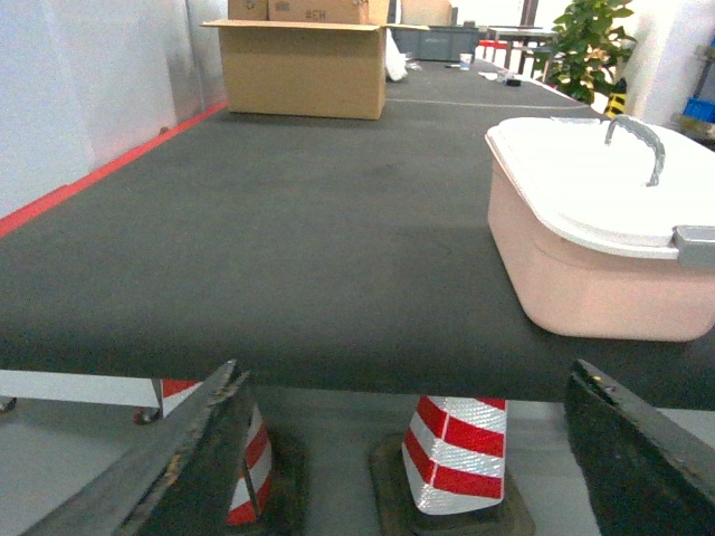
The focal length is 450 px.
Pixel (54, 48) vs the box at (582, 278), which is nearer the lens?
The box at (582, 278).
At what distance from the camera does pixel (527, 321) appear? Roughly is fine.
49 cm.
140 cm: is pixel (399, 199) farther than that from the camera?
No.
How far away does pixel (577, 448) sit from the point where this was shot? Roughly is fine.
10 cm.
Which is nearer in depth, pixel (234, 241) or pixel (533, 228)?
Pixel (533, 228).
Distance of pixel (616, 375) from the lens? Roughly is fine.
46 cm.
